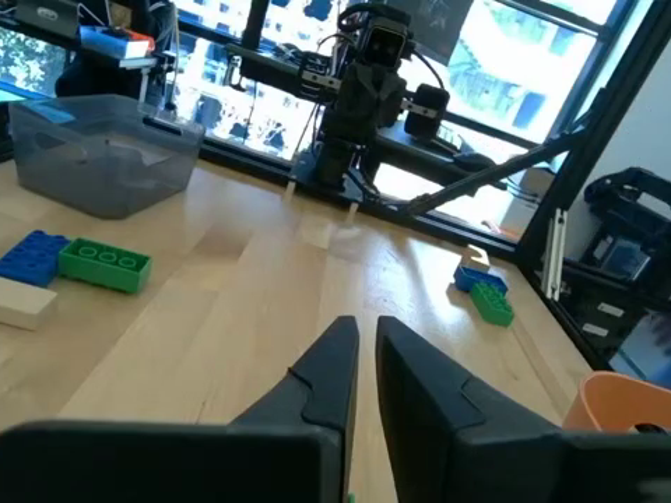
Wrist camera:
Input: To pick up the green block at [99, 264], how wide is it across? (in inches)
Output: About 1.3 in.
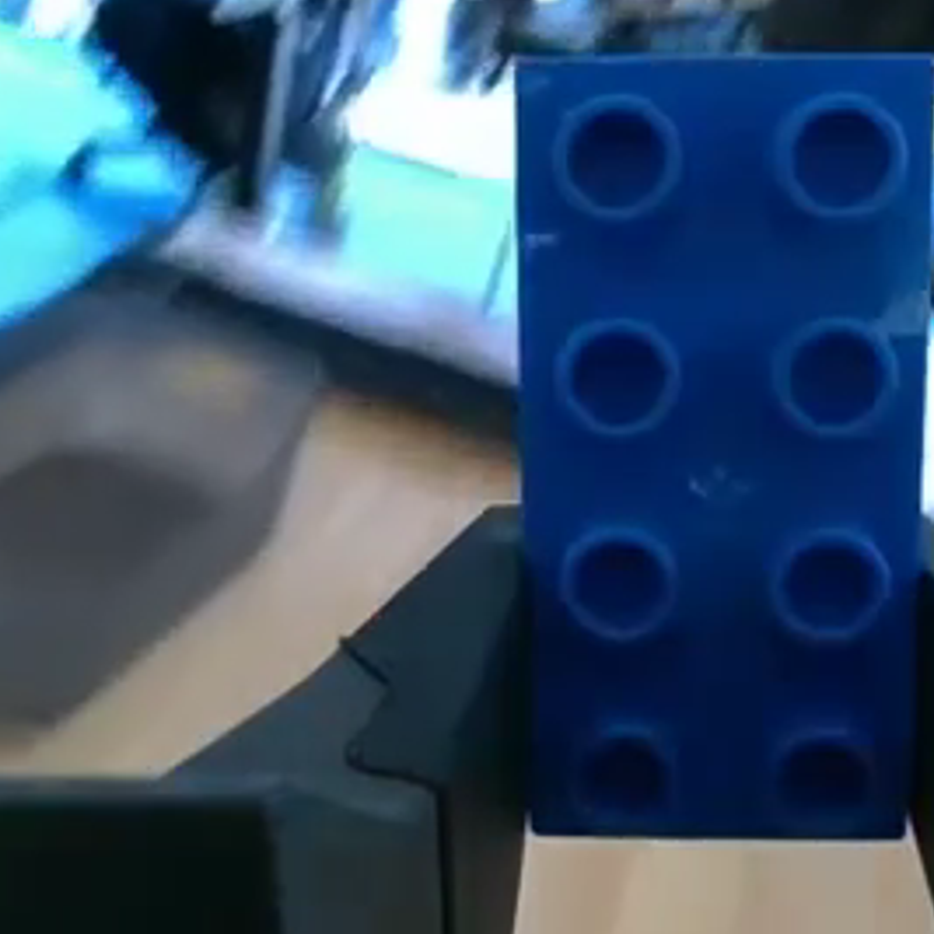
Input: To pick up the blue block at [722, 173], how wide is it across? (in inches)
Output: About 1.2 in.
